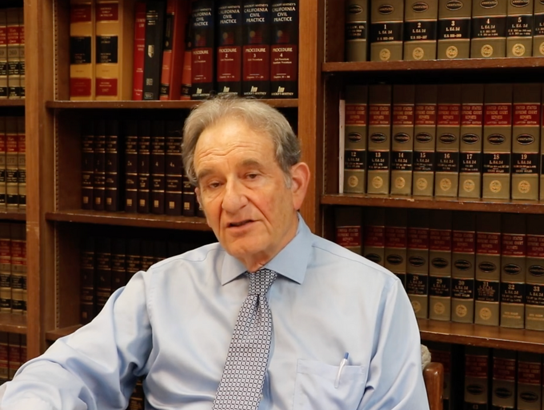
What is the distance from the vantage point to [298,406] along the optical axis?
1.48m

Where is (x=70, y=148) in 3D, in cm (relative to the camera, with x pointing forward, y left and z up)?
(252, 70, 19)

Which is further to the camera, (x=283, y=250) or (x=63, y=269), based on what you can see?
(x=63, y=269)

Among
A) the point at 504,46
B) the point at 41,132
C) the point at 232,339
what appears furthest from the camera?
the point at 41,132

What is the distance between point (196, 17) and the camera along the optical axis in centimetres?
228

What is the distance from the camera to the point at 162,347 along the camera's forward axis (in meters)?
1.59

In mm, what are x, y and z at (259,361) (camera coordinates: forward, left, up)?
(1513, 27, -326)

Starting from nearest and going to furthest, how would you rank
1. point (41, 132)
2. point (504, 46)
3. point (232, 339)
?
point (232, 339)
point (504, 46)
point (41, 132)

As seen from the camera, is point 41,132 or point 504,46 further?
point 41,132

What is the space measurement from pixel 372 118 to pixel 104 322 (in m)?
0.99

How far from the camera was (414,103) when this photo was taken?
6.86ft

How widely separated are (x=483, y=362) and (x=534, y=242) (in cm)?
39

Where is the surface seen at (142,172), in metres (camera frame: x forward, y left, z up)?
(2.45, 0.44, 0.11)

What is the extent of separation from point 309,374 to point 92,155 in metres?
1.35

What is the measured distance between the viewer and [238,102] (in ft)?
5.33

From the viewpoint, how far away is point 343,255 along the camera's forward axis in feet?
5.37

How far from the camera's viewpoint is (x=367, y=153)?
2.15 metres

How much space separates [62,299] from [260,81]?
1.05 metres

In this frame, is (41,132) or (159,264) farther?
(41,132)

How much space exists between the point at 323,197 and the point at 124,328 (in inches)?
28.9

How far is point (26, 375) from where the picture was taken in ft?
4.71

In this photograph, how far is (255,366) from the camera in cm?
150

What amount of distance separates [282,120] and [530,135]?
2.56ft
